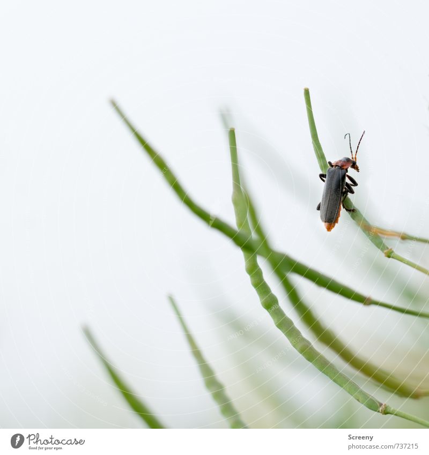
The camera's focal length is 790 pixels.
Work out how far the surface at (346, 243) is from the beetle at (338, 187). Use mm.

Around 9 mm.

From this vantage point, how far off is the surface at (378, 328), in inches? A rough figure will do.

Around 4 in.

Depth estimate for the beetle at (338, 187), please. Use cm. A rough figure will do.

About 10 cm from the camera.

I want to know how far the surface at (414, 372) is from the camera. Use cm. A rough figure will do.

About 9 cm from the camera.

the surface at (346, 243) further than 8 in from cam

No.

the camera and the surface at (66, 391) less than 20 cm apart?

Yes.

